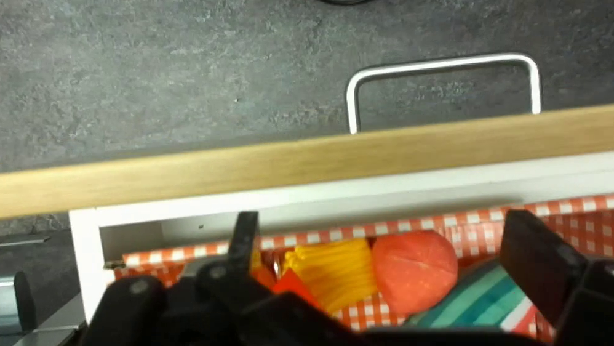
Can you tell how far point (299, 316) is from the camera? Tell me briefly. The camera sees point (299, 316) at a depth of 3.6 inches.
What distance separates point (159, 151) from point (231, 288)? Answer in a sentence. The actual distance between point (159, 151) and point (231, 288) is close to 36.9 inches.
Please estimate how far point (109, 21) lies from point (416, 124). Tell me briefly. From point (109, 21) to point (416, 124) it is 27.7 inches.
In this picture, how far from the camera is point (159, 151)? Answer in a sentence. The distance between the camera and point (159, 151) comes out to 39.0 inches.
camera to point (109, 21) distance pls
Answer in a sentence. From the viewpoint of this photo, point (109, 21) is 37.5 inches away.
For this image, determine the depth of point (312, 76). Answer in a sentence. Relative to the camera, point (312, 76) sits at a depth of 38.7 inches.
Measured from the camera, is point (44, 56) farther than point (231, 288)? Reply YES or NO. YES
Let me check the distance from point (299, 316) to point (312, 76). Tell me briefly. The distance from point (299, 316) to point (312, 76) is 36.3 inches.
